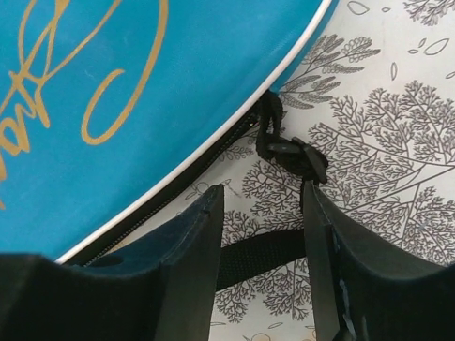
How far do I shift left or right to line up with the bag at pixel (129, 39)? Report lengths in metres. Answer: left 0.054
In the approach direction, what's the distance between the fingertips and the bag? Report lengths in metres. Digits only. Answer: 0.047
